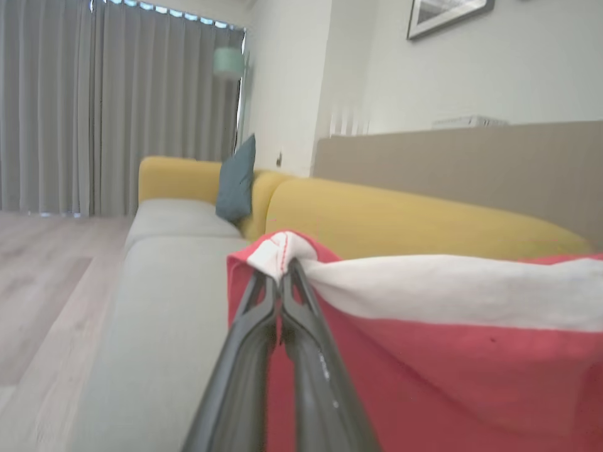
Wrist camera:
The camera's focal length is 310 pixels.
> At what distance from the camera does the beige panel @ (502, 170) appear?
0.82 metres.
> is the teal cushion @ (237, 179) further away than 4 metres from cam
No.
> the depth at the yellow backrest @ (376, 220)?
0.79 metres.
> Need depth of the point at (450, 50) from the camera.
1.31 metres.
